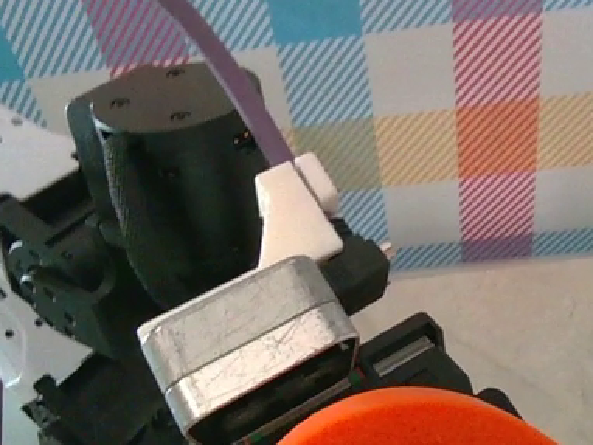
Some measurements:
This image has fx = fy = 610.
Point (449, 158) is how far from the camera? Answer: 66.8 cm.
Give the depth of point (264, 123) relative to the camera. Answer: 17.0 cm.
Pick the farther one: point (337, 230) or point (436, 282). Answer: Point (436, 282).
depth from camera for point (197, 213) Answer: 21.2 cm.
